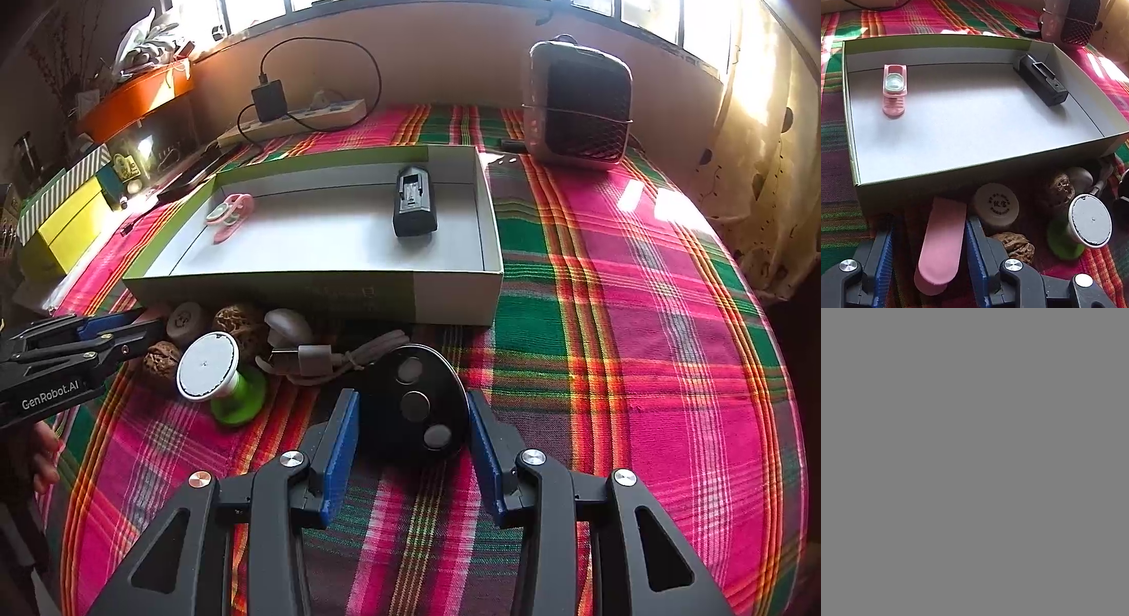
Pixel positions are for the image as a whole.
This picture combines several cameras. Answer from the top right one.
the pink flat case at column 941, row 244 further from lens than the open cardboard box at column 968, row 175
No
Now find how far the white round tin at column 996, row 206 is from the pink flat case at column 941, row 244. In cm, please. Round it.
4 cm
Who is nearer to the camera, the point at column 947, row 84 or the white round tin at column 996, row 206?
The white round tin at column 996, row 206
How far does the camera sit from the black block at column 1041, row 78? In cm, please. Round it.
23 cm
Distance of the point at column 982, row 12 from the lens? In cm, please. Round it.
39 cm
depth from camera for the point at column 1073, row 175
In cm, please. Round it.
15 cm
